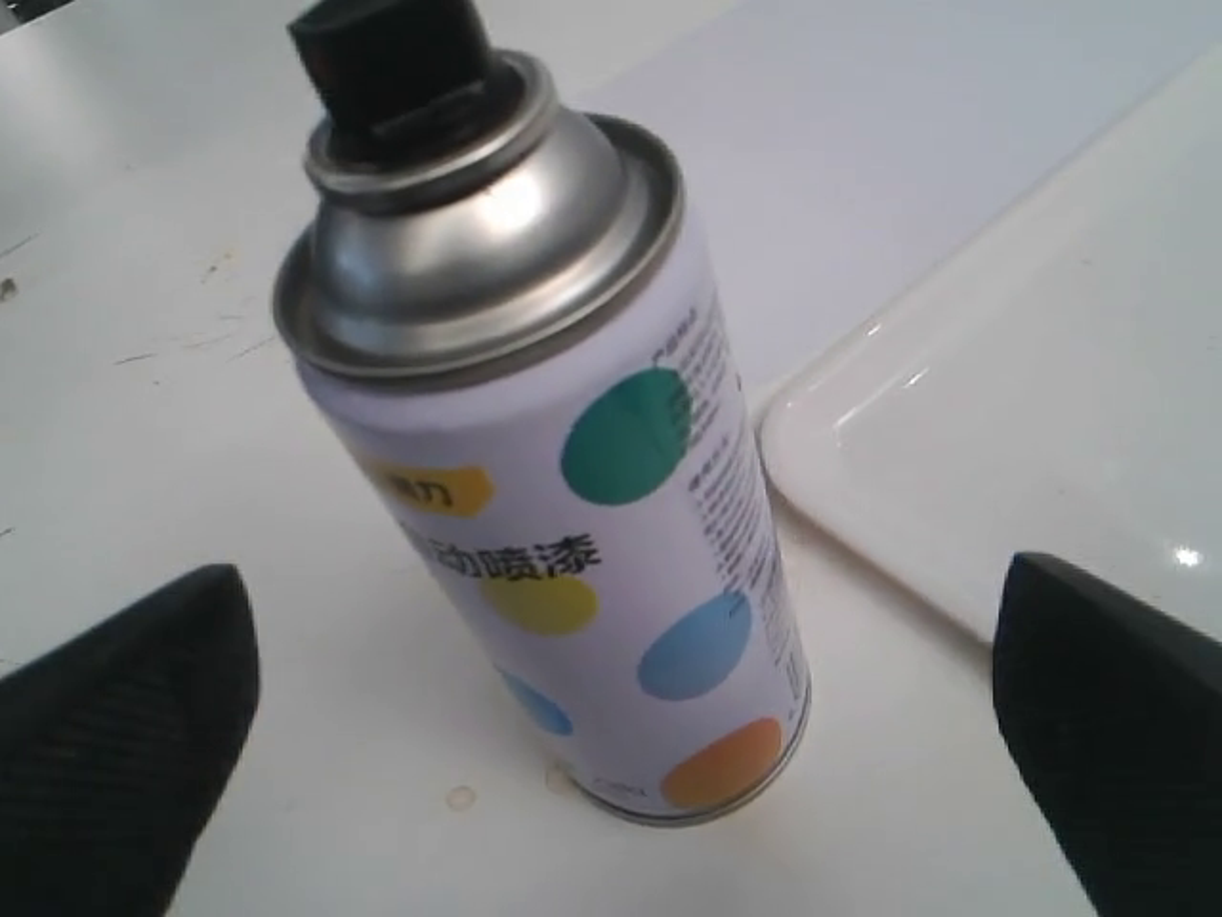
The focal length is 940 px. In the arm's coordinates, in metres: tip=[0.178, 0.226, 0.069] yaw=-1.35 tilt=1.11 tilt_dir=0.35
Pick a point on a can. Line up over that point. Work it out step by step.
Can: at (571, 516)
Where the gripper would land: (727, 900)
Gap right in the picture: about -0.005 m
Gap up in the picture: about 0.020 m
Picture right, in the arm's axes = (cos(yaw), sin(yaw)) = (cos(-1.35), sin(-1.35)) = (0.219, -0.976)
Picture up, in the arm's axes = (-sin(yaw), cos(yaw)) = (0.976, 0.219)
Move = gap right * picture right + gap up * picture up = -0.005 * (0.219, -0.976) + 0.020 * (0.976, 0.219) = (0.018, 0.009) m
Target = tip + move = (0.178, 0.226) + (0.018, 0.009) = (0.196, 0.235) m
Length of the move = sqrt(0.018^2 + 0.009^2) = 0.02012 m
Lined up before moving (within 0.02 m)? 0.02012 >= 0.02, so no
